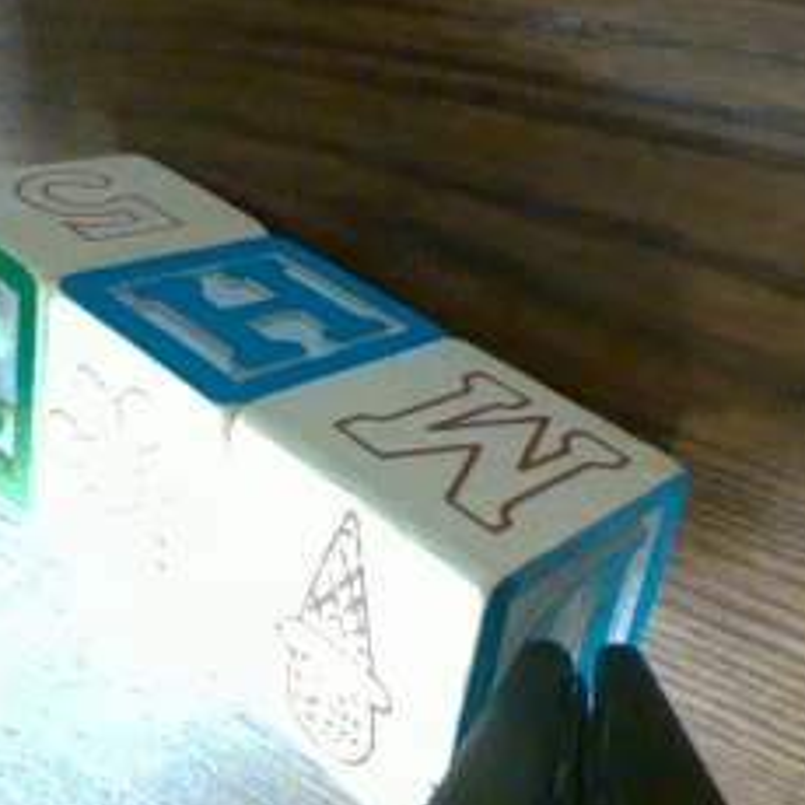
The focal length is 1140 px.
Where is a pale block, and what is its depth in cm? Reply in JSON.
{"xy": [453, 516], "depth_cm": 9.1}
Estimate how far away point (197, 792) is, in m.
0.18
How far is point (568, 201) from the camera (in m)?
0.12
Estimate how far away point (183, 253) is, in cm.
12.4
